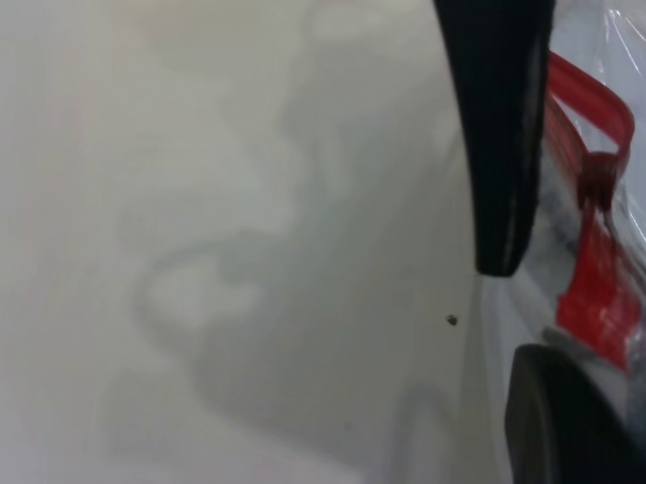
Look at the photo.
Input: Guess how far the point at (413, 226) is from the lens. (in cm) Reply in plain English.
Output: 27.2 centimeters from the camera.
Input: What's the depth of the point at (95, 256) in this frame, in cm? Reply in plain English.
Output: Estimated at 25.9 centimeters.
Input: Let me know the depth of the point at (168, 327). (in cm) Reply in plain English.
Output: Roughly 24.4 centimeters from the viewpoint.
